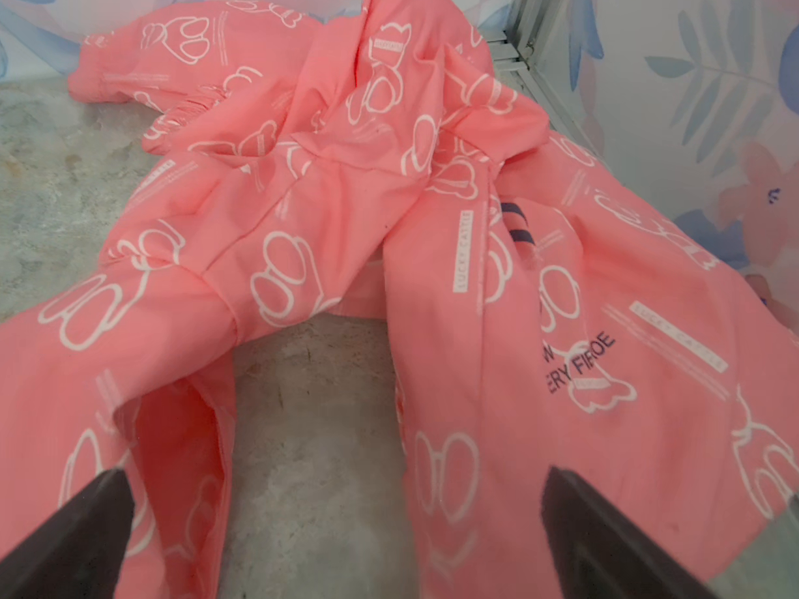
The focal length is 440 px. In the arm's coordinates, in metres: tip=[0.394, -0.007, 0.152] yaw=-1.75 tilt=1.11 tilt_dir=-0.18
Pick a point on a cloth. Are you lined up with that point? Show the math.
Cloth: at (359, 167)
Where the gripper would land, going straight down: (334, 547)
Gap right in the picture ≈ 0.012 m
Gap up in the picture ≈ 0.137 m
Picture right, in the arm's axes = (cos(yaw), sin(yaw)) = (cos(-1.75), sin(-1.75)) = (-0.178, -0.984)
Picture up, in the arm's axes = (-sin(yaw), cos(yaw)) = (0.984, -0.178)
Move = gap right * picture right + gap up * picture up = 0.012 * (-0.178, -0.984) + 0.137 * (0.984, -0.178) = (0.133, -0.036) m
Goal = tip + move = (0.394, -0.007) + (0.133, -0.036) = (0.527, -0.043) m
Distance to move = sqrt(0.133^2 + (-0.036)^2) = 0.138 m
Lined up (within 0.02 m)? 0.138 >= 0.02, so no
